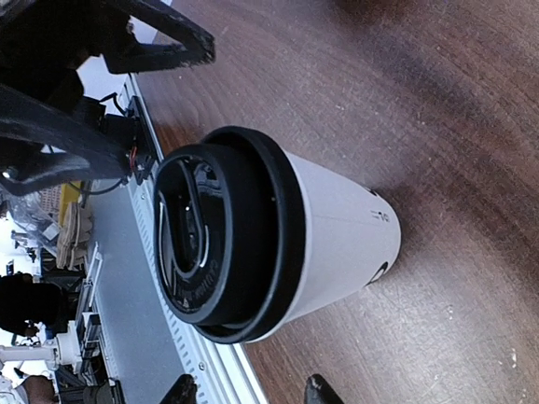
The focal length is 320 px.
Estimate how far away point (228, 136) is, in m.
0.12
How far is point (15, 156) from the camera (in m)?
0.11
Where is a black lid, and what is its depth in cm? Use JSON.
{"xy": [228, 201], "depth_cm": 9.7}
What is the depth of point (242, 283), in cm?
9.8
